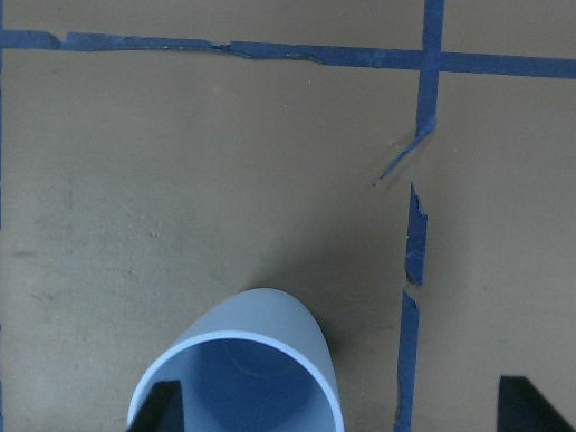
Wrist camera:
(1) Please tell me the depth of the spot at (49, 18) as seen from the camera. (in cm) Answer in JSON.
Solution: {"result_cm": 28}
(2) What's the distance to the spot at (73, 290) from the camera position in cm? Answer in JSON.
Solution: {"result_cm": 30}
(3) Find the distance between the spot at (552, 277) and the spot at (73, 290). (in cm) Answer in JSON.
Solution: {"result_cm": 26}
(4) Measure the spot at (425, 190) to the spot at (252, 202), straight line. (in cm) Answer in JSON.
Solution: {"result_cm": 9}
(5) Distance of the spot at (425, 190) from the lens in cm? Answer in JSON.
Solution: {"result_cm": 28}
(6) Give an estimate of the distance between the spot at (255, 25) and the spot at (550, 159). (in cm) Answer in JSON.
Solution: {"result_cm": 17}
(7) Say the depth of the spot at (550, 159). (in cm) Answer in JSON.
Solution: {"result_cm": 27}
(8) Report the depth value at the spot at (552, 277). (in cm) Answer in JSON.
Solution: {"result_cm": 28}
